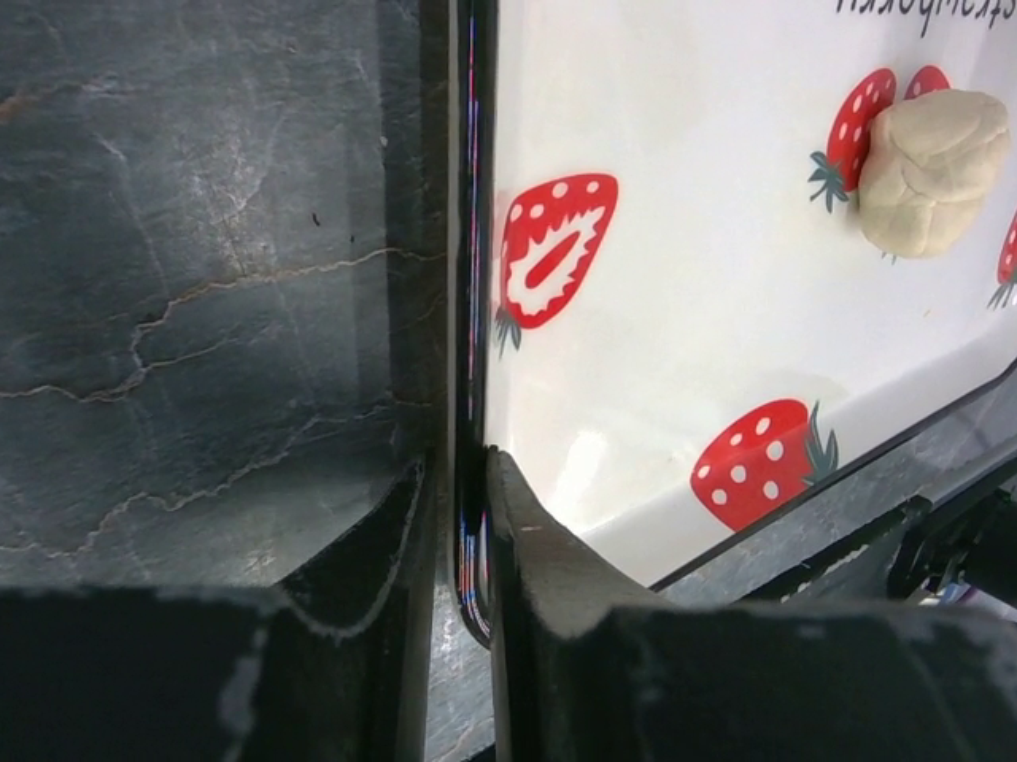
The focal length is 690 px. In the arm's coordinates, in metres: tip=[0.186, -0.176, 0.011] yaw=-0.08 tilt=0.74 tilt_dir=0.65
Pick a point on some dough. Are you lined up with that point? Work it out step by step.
Dough: pixel (936, 134)
Going straight down, the gripper lands at: (453, 464)
Offset right in the picture ≈ 0.152 m
Offset up in the picture ≈ 0.064 m
Picture right, in the arm's axes = (cos(yaw), sin(yaw)) = (cos(-0.08), sin(-0.08)) = (0.997, -0.080)
Picture up, in the arm's axes = (-sin(yaw), cos(yaw)) = (0.080, 0.997)
Move = offset right × picture right + offset up × picture up = 0.152 × (0.997, -0.080) + 0.064 × (0.080, 0.997) = (0.157, 0.052) m
Target = tip + move = (0.186, -0.176) + (0.157, 0.052) = (0.343, -0.124) m
Length of the move = √(0.157² + 0.052²) = 0.165 m
Lined up (within 0.02 m)? 0.165 ≥ 0.02, so no
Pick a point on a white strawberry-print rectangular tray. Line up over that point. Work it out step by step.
White strawberry-print rectangular tray: pixel (722, 348)
Going straight down, the gripper lands at: (453, 464)
Offset right in the picture ≈ 0.097 m
Offset up in the picture ≈ 0.005 m
Picture right, in the arm's axes = (cos(yaw), sin(yaw)) = (cos(-0.08), sin(-0.08)) = (0.997, -0.080)
Picture up, in the arm's axes = (-sin(yaw), cos(yaw)) = (0.080, 0.997)
Move = offset right × picture right + offset up × picture up = 0.097 × (0.997, -0.080) + 0.005 × (0.080, 0.997) = (0.097, -0.003) m
Target = tip + move = (0.186, -0.176) + (0.097, -0.003) = (0.283, -0.179) m
Length of the move = √(0.097² + (-0.003)²) = 0.097 m
Lined up before the move (within 0.02 m)? 0.097 ≥ 0.02, so no
